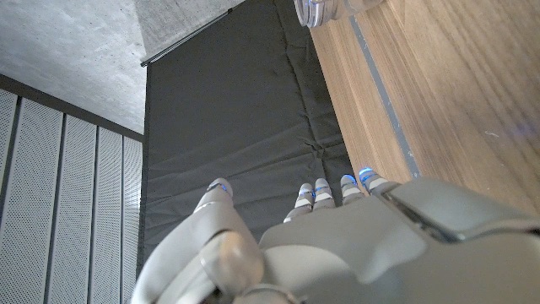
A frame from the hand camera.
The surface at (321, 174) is 6.9 centimetres above the table.
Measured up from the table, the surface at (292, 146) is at 14.0 centimetres.
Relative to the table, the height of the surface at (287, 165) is 16.8 centimetres.
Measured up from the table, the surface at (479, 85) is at 0.0 centimetres.
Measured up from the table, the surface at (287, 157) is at 16.2 centimetres.
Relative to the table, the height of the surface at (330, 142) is 2.0 centimetres.
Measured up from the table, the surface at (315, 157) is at 7.5 centimetres.
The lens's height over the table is 12.5 centimetres.
